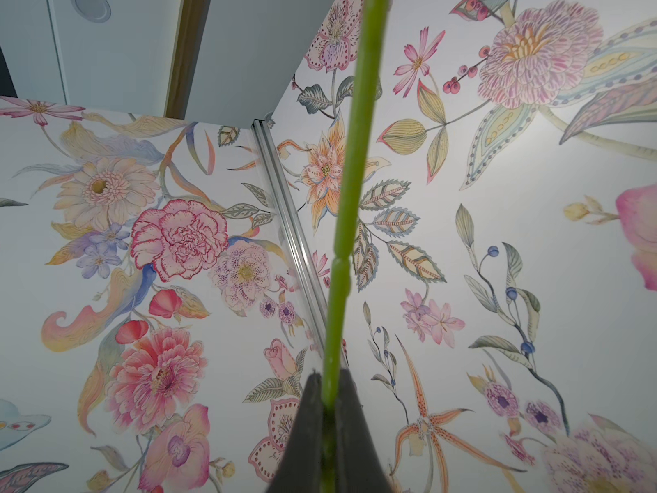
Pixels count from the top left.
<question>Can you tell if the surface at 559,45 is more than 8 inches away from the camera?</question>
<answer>Yes.</answer>
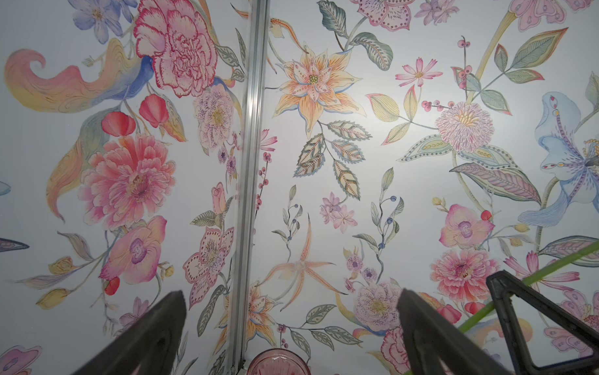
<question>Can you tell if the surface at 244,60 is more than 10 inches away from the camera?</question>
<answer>Yes.</answer>
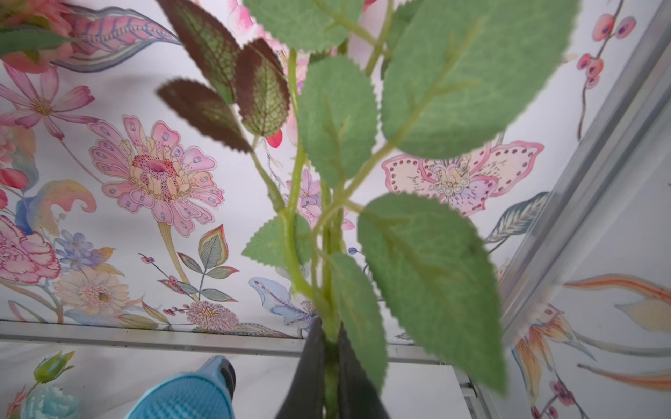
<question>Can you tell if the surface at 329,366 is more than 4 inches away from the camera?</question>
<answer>No.</answer>
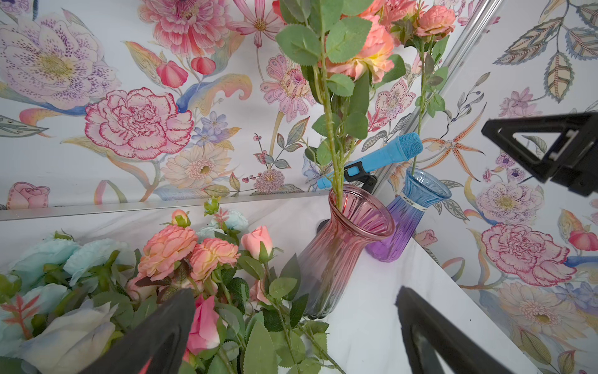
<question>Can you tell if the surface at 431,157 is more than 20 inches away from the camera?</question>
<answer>Yes.</answer>
